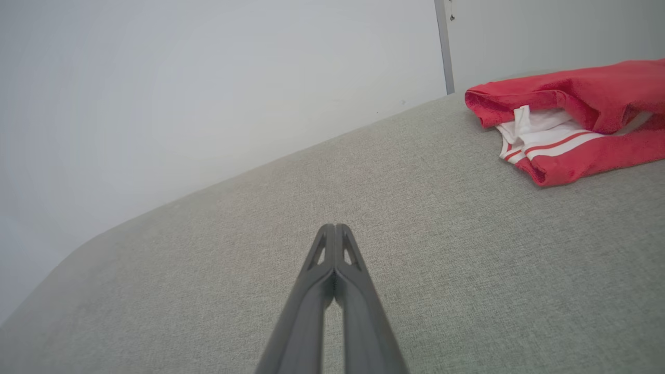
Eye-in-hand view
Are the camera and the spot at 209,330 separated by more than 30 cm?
nope
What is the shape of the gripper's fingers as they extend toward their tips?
Long and tapered
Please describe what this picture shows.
The picture shows a dark gripper above a grey textured surface, with a crumpled red and white fabric item at the upper right and a pale wall behind.
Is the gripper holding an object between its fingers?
No, the gripper is not holding anything.
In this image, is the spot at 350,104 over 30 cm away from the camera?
yep
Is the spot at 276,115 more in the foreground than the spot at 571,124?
nope
